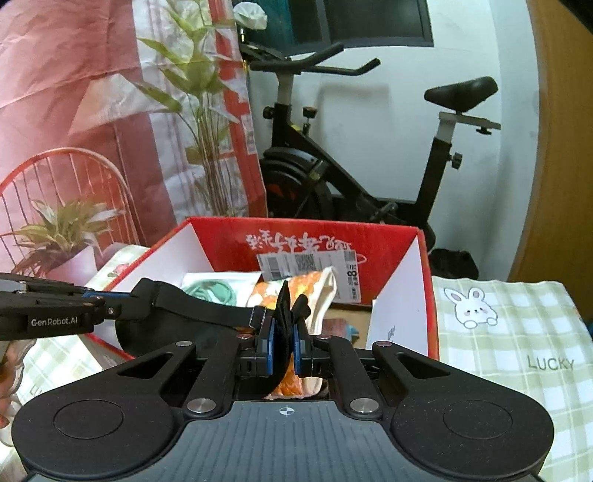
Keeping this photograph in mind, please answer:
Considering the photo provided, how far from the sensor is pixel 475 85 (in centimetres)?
48.7

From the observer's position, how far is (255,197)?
1.012m

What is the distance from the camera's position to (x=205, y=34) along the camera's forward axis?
2.046 feet

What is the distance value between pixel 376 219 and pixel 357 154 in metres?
0.511

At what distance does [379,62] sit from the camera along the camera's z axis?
2.641ft

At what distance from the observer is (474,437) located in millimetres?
38

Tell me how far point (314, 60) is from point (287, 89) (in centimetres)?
32.0

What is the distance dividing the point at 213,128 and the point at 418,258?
759 millimetres

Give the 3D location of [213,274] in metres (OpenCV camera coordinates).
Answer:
(-0.086, 0.020, 0.333)

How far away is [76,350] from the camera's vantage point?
339mm

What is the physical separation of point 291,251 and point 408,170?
95.4 cm

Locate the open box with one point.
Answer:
(423, 297)

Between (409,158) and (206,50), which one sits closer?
(206,50)

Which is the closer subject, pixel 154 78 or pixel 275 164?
pixel 154 78

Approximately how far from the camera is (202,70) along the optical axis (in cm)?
67.3

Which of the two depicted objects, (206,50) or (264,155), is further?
(264,155)

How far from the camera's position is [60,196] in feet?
1.486

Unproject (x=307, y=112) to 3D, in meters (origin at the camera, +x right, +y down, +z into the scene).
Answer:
(0.085, -0.524, 0.888)
